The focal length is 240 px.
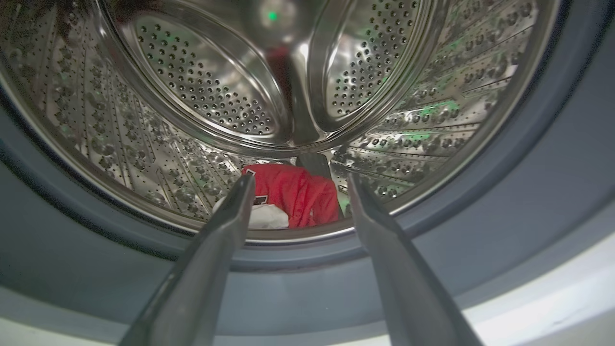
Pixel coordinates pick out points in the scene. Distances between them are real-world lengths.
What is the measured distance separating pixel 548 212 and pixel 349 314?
0.481ft

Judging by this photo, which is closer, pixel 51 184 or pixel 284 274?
pixel 51 184

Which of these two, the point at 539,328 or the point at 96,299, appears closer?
the point at 96,299

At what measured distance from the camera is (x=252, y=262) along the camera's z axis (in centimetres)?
21.3

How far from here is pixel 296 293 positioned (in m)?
0.194

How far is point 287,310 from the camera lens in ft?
0.595

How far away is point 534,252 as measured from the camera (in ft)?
0.443

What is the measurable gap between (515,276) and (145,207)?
0.267 meters

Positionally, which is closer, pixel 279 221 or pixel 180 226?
pixel 180 226

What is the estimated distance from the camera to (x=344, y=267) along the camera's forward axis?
209mm

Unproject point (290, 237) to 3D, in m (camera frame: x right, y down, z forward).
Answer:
(-0.015, 0.068, 0.230)

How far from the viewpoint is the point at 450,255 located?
174 mm

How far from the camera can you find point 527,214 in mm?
145

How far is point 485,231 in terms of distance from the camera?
0.165 metres

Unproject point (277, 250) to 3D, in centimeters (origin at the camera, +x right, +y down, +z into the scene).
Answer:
(-2.7, 7.9, 22.4)

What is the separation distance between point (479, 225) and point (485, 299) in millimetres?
51

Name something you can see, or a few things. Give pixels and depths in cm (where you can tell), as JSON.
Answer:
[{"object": "red garment", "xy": [300, 195]}, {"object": "white cloth", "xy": [269, 217], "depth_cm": 26.0}, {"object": "grey ring", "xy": [528, 202]}, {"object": "drum", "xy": [144, 134]}]
